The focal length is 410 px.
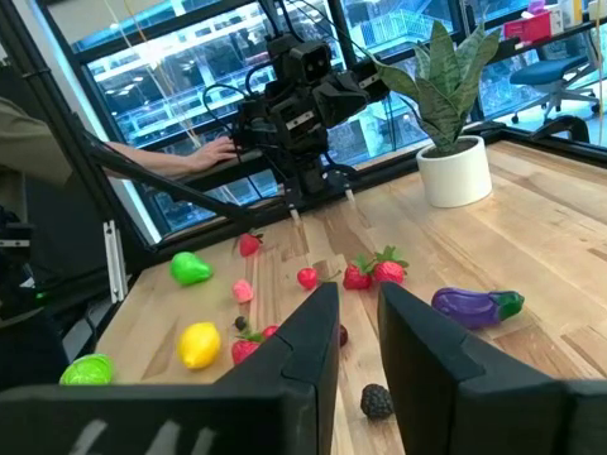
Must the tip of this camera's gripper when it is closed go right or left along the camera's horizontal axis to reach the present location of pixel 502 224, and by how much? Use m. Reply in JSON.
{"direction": "right", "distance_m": 0.227}

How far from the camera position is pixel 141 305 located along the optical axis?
0.65m

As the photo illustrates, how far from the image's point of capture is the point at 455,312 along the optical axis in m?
0.33

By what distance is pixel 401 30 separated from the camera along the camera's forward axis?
327.0cm

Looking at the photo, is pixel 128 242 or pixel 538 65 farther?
pixel 538 65

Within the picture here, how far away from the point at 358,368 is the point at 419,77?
395mm

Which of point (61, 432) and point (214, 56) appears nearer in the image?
point (61, 432)

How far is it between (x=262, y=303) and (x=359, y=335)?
16.2cm

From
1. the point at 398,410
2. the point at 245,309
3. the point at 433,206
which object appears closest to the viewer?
the point at 398,410

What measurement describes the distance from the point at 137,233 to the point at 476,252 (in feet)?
1.97

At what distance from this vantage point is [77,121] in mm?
701

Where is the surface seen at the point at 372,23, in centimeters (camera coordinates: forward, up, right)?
(327.2, 164.1, 55.8)

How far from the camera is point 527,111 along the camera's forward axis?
3.62 meters

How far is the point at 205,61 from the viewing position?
10.820 feet

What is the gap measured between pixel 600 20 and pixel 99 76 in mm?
3899

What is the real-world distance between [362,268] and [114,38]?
3.51 m

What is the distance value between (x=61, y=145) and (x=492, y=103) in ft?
12.22

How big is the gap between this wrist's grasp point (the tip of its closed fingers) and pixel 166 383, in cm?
38.9

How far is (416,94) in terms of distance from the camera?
560 mm

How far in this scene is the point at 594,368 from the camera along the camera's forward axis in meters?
0.27

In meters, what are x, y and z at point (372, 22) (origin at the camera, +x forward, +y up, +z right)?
(3.269, 1.650, 0.557)

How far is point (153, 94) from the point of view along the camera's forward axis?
3.35 m

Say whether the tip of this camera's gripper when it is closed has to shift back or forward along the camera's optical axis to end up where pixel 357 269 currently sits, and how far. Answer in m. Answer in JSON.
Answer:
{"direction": "forward", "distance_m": 0.353}

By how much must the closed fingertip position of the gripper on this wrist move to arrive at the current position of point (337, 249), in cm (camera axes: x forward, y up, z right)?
(47.5, -1.2, 3.2)

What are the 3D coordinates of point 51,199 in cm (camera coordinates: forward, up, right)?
(91.2, 6.1, -54.4)

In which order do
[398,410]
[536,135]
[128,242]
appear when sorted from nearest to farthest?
[398,410]
[536,135]
[128,242]

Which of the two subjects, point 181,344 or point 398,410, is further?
point 181,344
